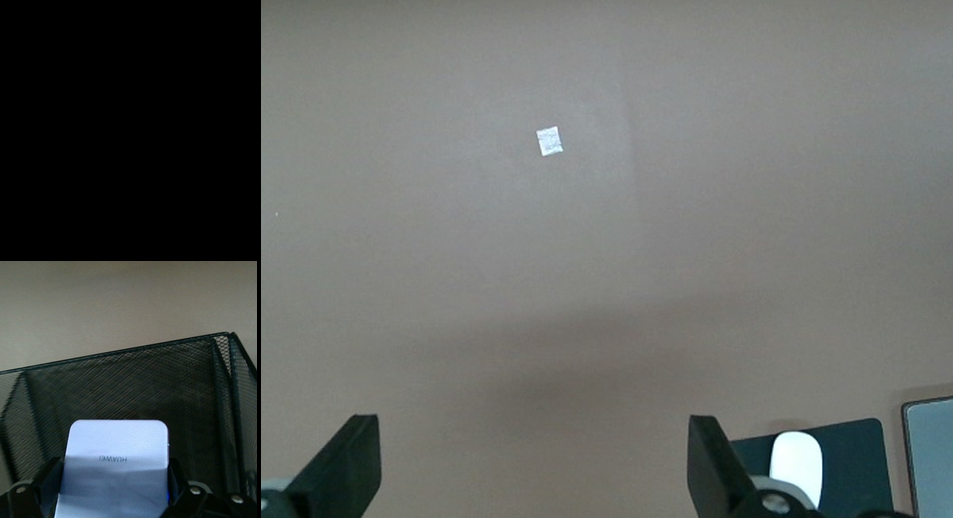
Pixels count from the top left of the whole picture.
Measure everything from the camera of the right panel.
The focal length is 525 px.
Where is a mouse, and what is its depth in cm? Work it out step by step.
Pixel: (794, 467)
Endpoints: (770, 465), (822, 470)
Size in pixels = sqrt((822 - 770)^2 + (470 - 465)^2) = 52 px
Real size: about 6.1 cm
Distance = focal length * real size / size in pixels = 525 * 6.1 / 52 = 61.6 cm
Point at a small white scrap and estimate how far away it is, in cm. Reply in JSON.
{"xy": [550, 140], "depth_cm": 59.9}
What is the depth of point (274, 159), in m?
0.600
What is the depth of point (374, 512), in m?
0.619
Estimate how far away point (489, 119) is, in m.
0.597
